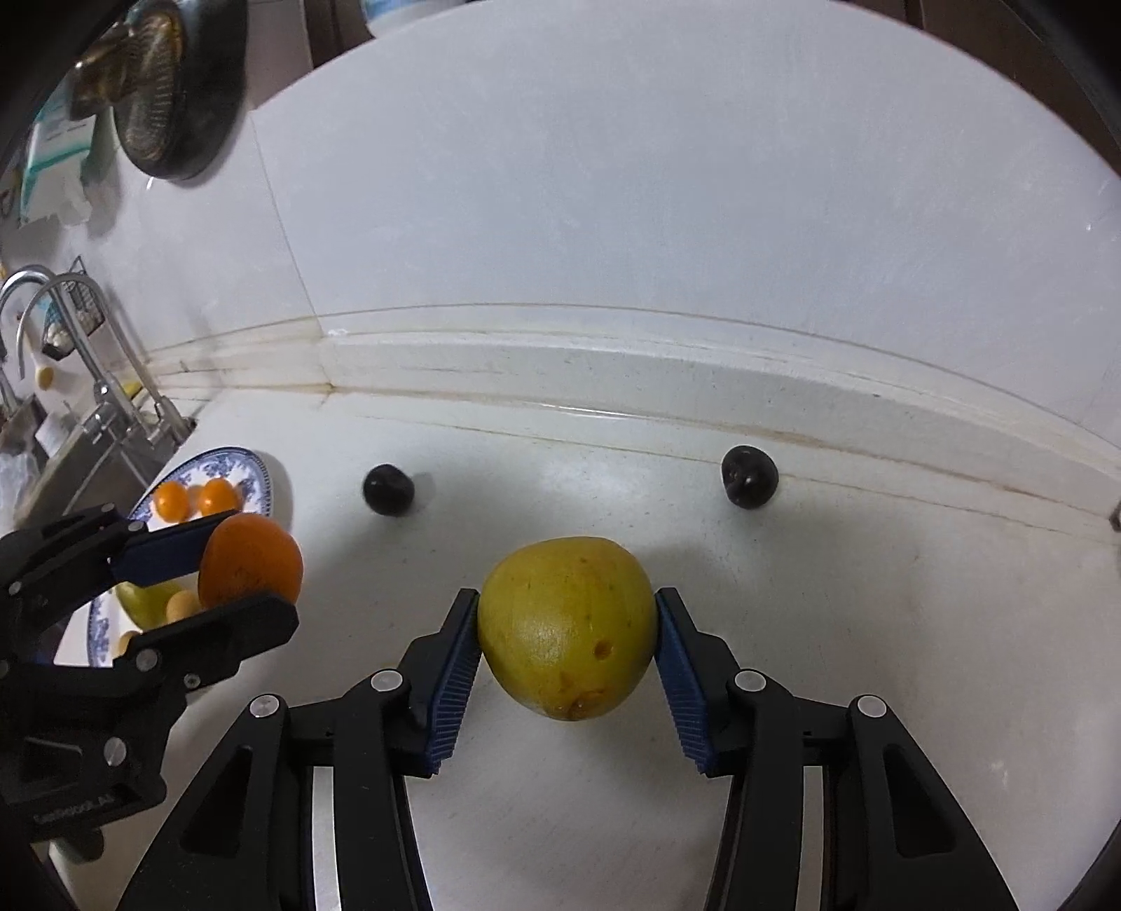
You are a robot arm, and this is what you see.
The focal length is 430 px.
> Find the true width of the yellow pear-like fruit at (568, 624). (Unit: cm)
The yellow pear-like fruit at (568, 624): about 4.6 cm.
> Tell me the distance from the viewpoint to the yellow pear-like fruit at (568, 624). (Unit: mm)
It's about 92 mm away.
